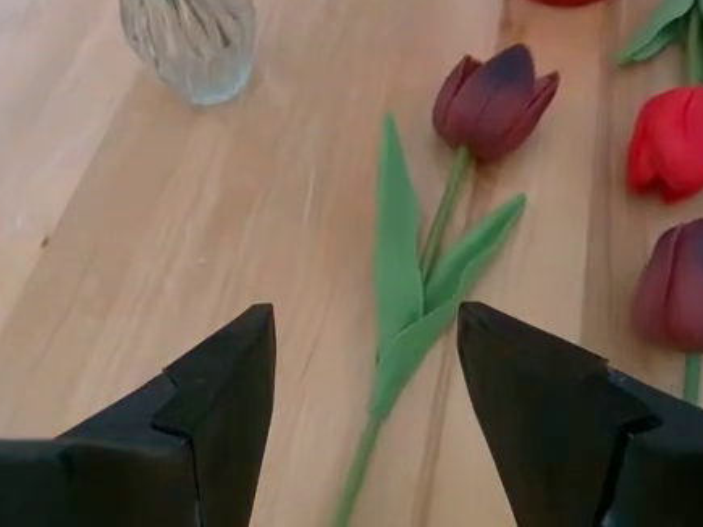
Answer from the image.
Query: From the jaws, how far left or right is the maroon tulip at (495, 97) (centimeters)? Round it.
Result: 6 centimeters to the right
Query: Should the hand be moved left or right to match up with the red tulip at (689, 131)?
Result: Right
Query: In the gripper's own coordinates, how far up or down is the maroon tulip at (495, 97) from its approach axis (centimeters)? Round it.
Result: 4 centimeters up
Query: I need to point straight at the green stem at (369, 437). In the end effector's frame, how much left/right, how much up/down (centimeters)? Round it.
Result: 1 centimeter to the right and 8 centimeters down
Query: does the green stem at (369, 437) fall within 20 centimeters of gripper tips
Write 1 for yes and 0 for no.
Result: 1
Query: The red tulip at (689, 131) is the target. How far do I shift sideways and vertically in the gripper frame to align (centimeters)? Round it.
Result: 13 centimeters to the right, 3 centimeters up
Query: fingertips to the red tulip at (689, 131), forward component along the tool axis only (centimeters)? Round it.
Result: Approx. 10 centimeters
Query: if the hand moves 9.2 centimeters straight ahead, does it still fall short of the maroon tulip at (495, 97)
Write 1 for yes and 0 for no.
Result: 1
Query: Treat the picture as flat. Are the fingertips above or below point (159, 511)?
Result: Above
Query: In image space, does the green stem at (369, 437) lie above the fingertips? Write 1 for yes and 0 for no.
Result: 0
